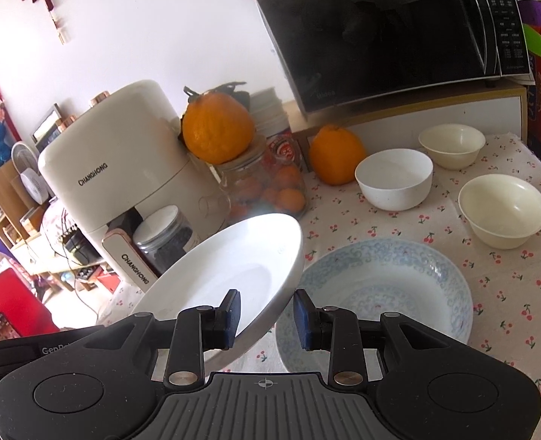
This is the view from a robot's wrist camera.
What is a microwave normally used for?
It is used for heating food.
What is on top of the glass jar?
A round orange fruit
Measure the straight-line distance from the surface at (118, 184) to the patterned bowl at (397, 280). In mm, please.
355
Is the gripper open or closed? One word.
Open
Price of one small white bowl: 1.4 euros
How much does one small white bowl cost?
1.4 euros
